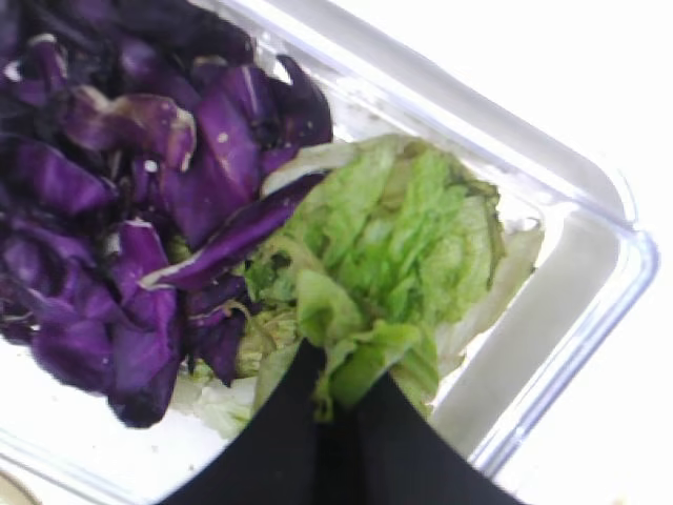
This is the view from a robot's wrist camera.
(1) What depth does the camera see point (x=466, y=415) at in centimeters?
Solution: 18.7
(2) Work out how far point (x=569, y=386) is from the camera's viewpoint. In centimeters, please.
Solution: 18.4
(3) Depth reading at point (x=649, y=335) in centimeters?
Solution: 17.7
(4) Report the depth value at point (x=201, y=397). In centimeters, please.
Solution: 17.1
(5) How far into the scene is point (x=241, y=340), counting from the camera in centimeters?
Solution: 17.2
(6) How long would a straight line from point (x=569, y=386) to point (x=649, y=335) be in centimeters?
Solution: 3.2
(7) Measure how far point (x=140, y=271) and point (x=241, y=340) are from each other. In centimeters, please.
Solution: 3.9
